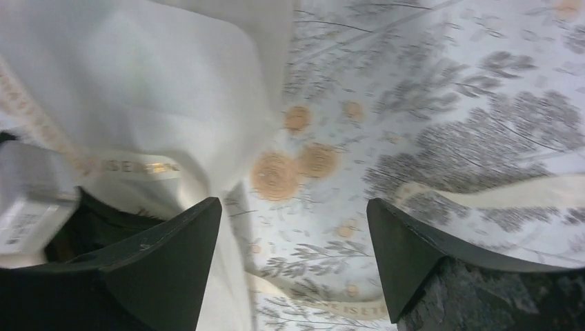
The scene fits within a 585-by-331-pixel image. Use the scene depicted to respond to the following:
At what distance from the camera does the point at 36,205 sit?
13.2 cm

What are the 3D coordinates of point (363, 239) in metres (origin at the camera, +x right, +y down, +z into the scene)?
(0.060, 0.062, 0.263)

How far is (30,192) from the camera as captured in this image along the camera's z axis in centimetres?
12.9

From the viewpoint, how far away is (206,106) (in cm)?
25.3

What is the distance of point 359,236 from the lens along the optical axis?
0.263 meters

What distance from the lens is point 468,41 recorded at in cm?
20.3

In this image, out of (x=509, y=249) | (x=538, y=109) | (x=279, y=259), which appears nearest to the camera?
(x=538, y=109)

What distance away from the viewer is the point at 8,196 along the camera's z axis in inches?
5.04

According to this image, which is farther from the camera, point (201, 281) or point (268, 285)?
point (268, 285)

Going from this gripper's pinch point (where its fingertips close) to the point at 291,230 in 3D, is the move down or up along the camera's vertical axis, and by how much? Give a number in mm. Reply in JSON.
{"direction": "down", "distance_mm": 39}

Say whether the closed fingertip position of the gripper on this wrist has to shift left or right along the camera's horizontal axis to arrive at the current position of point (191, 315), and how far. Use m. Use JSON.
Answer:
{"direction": "left", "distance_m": 0.038}

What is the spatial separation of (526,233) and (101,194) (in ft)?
1.193

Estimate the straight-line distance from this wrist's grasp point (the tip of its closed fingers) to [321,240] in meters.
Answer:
0.134

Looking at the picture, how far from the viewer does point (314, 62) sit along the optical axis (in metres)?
0.229

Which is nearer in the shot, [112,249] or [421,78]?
[112,249]

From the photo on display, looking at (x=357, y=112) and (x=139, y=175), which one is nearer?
(x=357, y=112)

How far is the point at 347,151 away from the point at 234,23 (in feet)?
0.444

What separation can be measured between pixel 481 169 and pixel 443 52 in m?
0.093

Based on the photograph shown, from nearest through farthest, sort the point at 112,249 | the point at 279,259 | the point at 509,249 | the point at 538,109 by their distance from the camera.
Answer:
the point at 112,249 → the point at 538,109 → the point at 509,249 → the point at 279,259

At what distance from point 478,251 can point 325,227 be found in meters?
0.188

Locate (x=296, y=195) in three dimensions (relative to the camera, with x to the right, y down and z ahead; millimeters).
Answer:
(1, 23, 265)

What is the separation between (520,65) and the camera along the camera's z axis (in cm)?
20.1

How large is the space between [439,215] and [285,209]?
129mm

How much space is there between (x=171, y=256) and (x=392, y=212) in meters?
0.082

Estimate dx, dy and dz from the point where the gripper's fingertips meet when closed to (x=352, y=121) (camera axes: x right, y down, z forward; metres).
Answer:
(0.046, -0.056, 0.086)

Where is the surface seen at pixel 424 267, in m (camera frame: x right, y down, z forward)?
(0.037, 0.029, 0.085)

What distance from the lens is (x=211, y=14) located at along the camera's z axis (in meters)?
0.236
